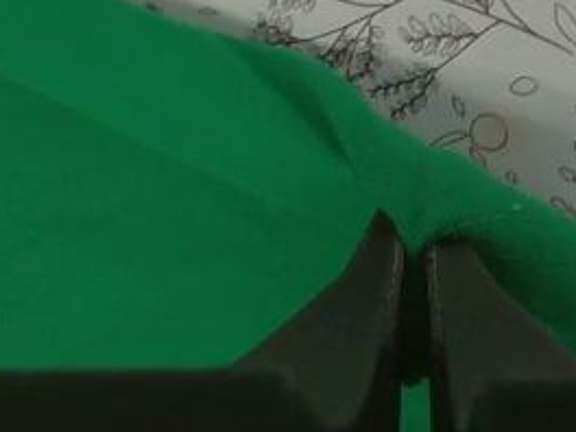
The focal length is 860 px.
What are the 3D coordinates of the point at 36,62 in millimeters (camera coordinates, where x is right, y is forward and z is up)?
(-64, 231, 40)

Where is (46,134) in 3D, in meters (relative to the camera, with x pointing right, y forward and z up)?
(-0.064, 0.241, 0.023)

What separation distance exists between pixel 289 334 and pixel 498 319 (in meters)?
0.022

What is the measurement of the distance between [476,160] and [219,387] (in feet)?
0.564

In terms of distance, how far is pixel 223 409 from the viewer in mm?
35

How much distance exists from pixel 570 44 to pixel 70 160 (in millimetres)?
135

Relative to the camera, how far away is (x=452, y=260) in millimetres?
114

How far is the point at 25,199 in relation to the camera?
248mm

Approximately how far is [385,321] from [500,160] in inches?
4.43

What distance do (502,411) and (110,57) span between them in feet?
0.650

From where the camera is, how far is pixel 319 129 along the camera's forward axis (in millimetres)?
195

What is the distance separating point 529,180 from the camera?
0.196 meters

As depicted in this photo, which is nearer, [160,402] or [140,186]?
[160,402]

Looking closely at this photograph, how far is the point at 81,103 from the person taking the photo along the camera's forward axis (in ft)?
0.757

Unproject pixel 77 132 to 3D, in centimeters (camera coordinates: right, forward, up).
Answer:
(-5.5, 23.8, 2.3)

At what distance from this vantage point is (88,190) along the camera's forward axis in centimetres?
24.0

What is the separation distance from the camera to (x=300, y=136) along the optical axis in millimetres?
198

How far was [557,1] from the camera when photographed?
18.4cm

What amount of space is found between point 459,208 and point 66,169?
13.1 centimetres
